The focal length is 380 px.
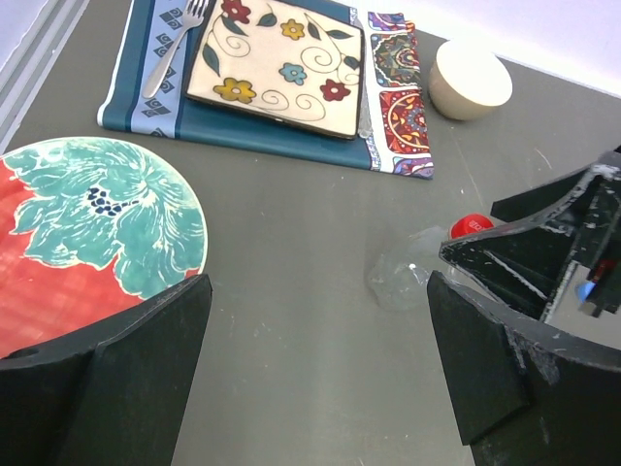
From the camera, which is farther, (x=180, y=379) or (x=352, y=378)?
(x=352, y=378)

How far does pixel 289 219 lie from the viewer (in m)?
0.422

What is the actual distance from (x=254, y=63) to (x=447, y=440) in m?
0.484

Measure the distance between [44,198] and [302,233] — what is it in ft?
0.823

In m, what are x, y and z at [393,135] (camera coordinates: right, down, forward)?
(0.104, -0.131, 0.507)

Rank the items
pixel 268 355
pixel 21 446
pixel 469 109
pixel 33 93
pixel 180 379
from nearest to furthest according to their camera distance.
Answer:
pixel 21 446
pixel 180 379
pixel 268 355
pixel 33 93
pixel 469 109

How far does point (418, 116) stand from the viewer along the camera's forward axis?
1.706 ft

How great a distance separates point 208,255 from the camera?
0.381 metres

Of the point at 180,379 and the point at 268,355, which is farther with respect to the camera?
the point at 268,355

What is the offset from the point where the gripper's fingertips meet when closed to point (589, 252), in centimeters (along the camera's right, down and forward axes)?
(12.6, -1.0, 2.5)

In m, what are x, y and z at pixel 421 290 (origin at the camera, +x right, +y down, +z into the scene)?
(0.120, 0.065, 0.429)

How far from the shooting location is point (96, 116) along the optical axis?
408 mm

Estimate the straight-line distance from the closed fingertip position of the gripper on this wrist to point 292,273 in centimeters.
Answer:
25.0

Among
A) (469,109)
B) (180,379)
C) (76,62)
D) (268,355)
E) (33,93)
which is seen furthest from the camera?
(469,109)

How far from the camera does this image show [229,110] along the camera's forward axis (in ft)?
1.468

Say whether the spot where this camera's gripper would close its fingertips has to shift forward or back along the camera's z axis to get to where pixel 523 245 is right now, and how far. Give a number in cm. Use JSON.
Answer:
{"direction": "forward", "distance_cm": 6.1}

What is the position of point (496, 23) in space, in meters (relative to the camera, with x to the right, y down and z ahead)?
(0.305, -0.354, 0.632)

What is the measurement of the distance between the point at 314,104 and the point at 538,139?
368 mm

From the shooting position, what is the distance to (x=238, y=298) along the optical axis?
1.223 ft

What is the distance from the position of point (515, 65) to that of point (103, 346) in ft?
2.520

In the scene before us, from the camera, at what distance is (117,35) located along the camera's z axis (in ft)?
1.516

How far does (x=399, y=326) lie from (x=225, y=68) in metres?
0.369

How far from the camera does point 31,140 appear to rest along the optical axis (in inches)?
15.01

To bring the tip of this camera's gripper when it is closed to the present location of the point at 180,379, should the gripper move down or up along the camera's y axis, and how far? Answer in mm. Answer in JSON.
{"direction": "down", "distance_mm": 27}

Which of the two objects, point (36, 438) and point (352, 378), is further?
point (352, 378)

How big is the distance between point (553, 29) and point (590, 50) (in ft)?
0.291

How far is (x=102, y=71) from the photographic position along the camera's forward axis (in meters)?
0.435
